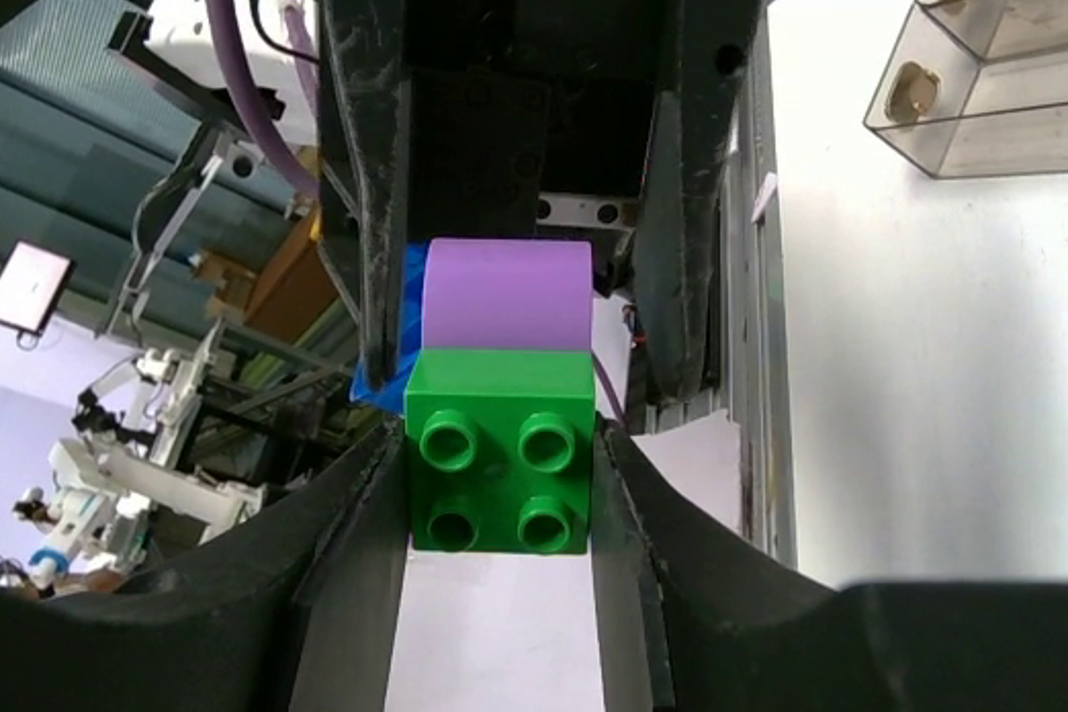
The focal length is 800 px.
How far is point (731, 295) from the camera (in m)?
0.606
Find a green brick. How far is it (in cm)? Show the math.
Pixel: (500, 420)
Endpoints: (501, 352), (501, 551)
Apparent size = 551 - 352 = 199 px
Real size ≈ 3.5 cm
Depth = focal length × real size / apparent size = 800 × 3.5 / 199 = 14.1 cm
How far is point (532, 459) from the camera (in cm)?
13.3
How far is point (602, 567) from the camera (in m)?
0.124
